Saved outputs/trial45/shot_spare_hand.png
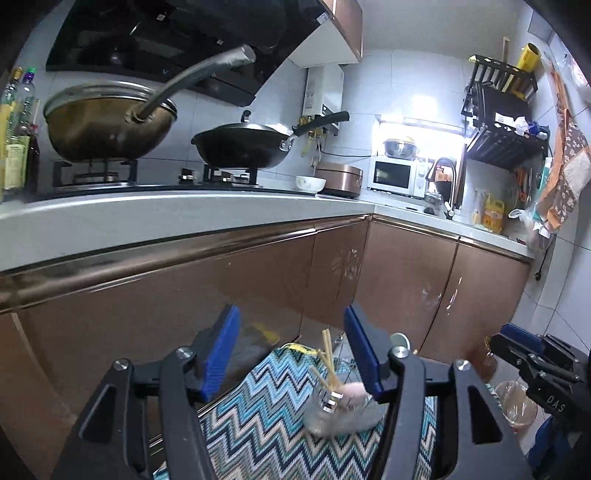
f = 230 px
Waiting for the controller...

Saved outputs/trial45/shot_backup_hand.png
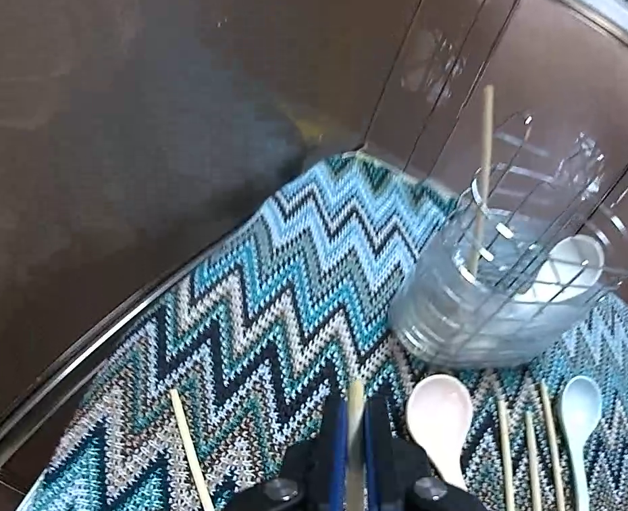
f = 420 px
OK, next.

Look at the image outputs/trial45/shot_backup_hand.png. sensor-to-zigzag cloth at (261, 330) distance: 28 cm
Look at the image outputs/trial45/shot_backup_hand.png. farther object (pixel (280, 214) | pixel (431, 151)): pixel (431, 151)
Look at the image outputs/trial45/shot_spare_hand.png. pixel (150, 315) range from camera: 22 cm
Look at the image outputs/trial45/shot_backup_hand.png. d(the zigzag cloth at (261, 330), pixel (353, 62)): 27 cm
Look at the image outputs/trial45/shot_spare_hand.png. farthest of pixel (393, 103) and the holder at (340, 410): pixel (393, 103)
